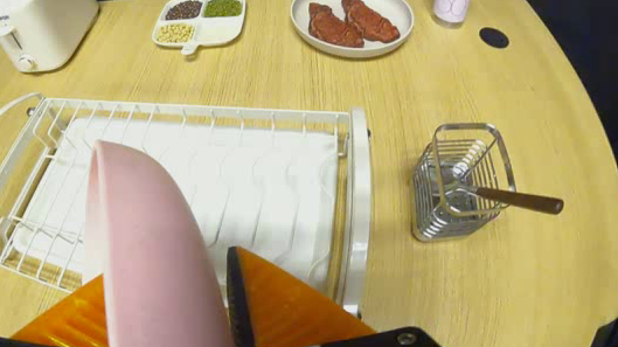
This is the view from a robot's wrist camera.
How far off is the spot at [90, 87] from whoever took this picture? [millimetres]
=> 515mm.
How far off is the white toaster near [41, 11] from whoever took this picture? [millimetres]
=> 436mm.
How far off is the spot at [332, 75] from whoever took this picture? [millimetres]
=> 525mm.
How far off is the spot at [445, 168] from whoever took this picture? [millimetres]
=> 397mm.
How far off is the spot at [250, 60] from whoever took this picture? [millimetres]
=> 544mm.
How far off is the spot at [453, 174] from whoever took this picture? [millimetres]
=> 398mm.
